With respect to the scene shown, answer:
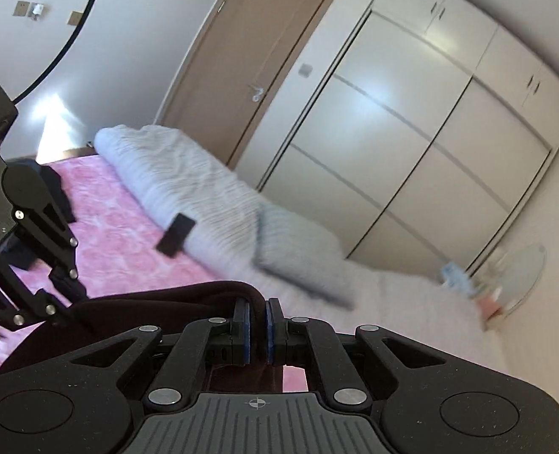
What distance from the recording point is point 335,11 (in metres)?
1.947

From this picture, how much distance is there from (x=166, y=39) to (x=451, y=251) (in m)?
2.541

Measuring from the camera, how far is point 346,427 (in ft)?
0.160

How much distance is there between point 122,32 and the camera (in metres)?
1.521

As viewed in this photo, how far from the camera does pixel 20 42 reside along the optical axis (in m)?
0.978

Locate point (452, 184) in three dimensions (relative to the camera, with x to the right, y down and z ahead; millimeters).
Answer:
(1246, -306, 2037)

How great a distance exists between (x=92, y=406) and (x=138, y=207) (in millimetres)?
1094

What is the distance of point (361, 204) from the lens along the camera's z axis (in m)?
2.306

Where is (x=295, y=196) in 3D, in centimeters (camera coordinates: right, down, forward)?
(12.4, -23.6, 243.8)

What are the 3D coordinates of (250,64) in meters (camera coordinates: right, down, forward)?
(-0.203, -1.266, 2.238)

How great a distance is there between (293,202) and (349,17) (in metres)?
1.513

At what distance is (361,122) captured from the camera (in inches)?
84.32

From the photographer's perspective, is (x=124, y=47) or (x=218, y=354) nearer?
(x=218, y=354)

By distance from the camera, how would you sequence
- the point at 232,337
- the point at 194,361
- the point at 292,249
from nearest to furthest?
the point at 194,361, the point at 232,337, the point at 292,249

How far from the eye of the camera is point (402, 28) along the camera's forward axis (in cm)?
185.2

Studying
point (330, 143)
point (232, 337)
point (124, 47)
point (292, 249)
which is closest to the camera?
point (232, 337)

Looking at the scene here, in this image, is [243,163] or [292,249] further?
[243,163]

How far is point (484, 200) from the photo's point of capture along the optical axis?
197.3 cm

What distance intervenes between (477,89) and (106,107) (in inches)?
101.55

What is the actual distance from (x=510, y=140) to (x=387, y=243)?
126.4 cm

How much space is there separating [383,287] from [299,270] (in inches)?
15.34

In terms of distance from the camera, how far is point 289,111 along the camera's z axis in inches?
89.92
